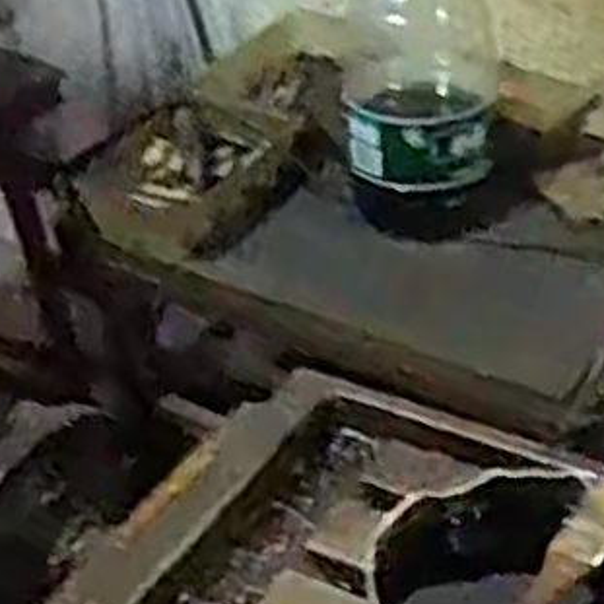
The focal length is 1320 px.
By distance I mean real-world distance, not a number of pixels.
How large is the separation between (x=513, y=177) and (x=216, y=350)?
46.5 centimetres

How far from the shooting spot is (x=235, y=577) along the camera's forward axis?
64.6 centimetres

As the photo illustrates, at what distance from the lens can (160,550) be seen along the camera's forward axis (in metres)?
0.629

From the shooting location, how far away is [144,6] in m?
2.214

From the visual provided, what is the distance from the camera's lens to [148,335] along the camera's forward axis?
1.816m

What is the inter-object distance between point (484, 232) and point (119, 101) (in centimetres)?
80.4

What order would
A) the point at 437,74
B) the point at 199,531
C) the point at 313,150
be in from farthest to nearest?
the point at 313,150, the point at 437,74, the point at 199,531

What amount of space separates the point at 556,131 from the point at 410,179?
0.778 feet

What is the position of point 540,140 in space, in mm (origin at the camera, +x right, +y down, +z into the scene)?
(298, -200, 1655)

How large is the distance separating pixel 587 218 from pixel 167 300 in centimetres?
56.2

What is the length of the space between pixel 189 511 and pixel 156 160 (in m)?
1.123

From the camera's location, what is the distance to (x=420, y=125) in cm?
151.1

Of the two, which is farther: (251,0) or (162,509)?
(251,0)

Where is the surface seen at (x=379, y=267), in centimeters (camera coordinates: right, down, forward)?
(10.1, -4.5, 172.1)

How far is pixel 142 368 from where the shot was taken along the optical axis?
1.856m

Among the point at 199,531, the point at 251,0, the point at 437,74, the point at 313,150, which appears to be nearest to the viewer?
the point at 199,531

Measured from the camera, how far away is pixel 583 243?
161.5cm

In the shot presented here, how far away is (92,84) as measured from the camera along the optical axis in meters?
2.185

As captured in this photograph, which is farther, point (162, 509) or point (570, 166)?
point (570, 166)

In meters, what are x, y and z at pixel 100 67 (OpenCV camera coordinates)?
(-0.325, -0.378, 2.211)

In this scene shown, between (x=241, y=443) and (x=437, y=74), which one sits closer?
(x=241, y=443)

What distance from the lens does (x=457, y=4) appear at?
1.465 meters

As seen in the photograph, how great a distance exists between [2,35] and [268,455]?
162.6cm
